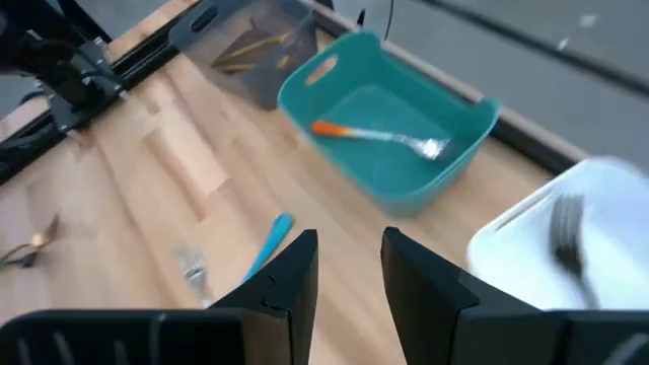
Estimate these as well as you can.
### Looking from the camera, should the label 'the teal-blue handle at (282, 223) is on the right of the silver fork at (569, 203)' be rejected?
yes

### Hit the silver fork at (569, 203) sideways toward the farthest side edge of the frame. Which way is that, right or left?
left

